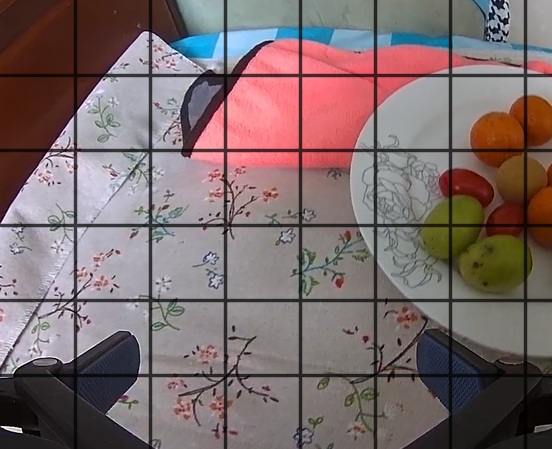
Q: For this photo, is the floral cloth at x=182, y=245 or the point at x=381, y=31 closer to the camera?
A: floral cloth at x=182, y=245
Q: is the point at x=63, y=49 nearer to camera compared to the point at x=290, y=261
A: No.
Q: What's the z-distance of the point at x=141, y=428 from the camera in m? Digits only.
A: 0.208
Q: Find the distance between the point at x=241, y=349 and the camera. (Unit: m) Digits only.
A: 0.223
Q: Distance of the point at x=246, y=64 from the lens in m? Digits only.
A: 0.304
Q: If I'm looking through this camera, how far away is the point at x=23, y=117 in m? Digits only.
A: 0.289
